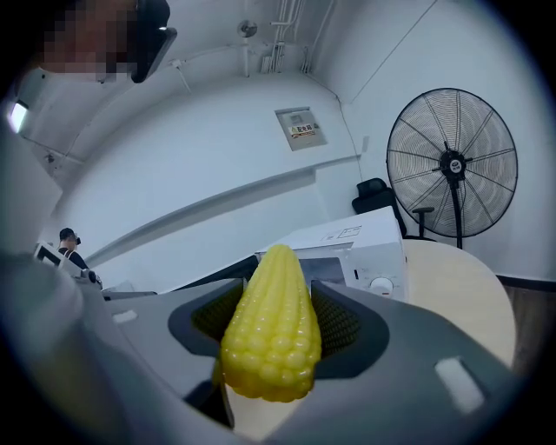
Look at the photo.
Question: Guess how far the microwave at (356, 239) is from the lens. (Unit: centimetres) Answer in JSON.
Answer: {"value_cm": 23.0}

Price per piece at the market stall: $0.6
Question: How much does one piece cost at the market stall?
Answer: One piece costs $0.6.

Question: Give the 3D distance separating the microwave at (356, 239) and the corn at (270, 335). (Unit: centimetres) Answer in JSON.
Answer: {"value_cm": 23.4}

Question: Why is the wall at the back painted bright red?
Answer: The back wall isn't red; it is white.

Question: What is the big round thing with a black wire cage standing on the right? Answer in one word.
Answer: Fan

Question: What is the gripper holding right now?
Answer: The gripper is holding a yellow ear of corn.

